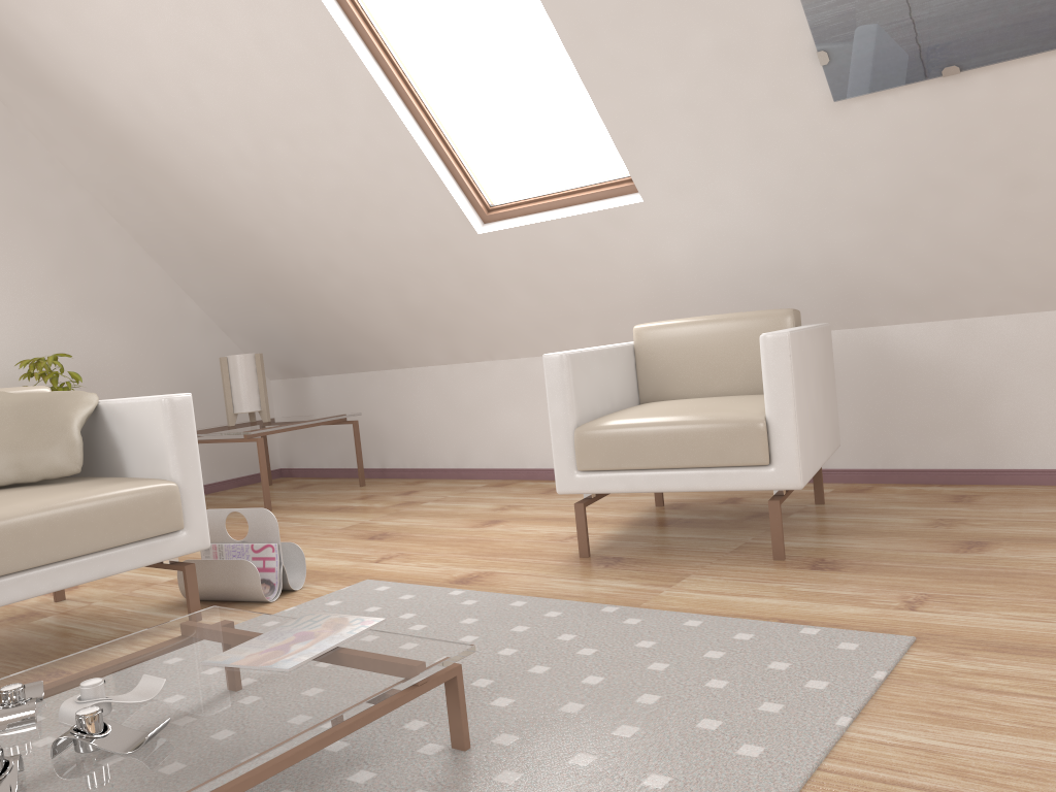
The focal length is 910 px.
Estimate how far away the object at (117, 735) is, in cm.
125.8
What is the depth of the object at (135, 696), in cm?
140.6
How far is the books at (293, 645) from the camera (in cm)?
164.6
